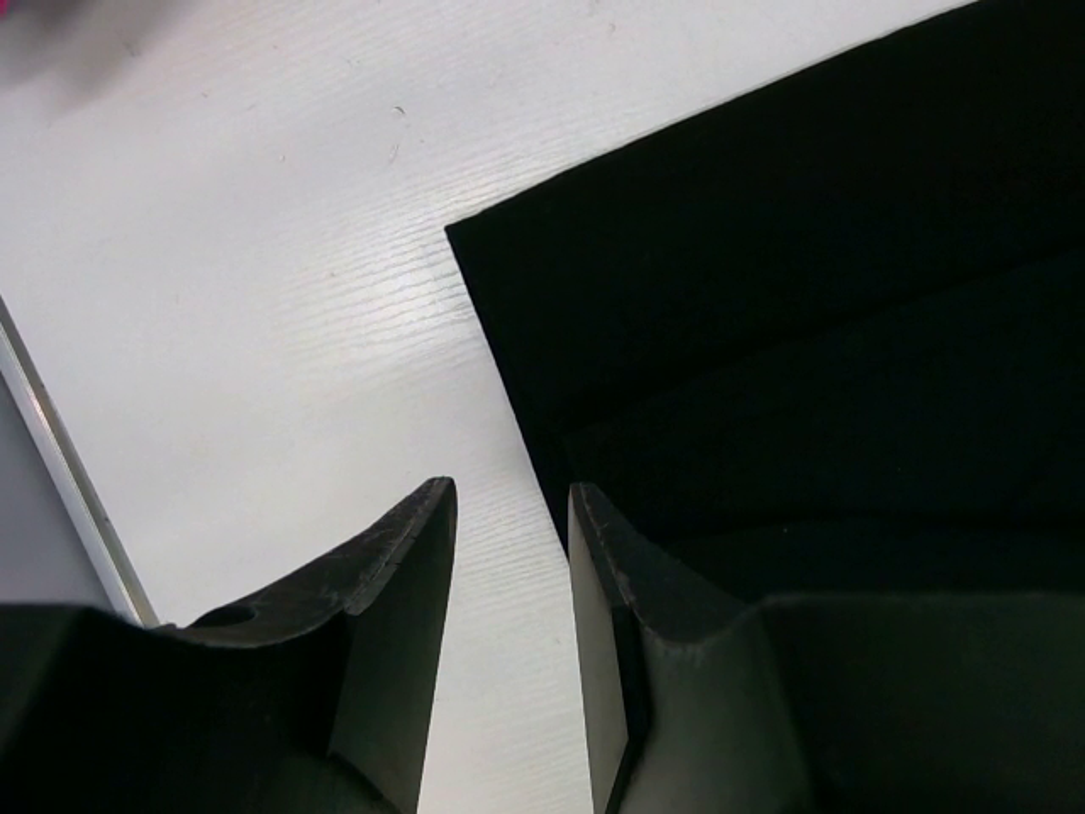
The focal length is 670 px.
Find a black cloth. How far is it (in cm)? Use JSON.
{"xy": [797, 309], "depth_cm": 27.8}
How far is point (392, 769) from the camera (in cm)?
9.6
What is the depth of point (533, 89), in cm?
26.8
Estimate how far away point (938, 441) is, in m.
0.287
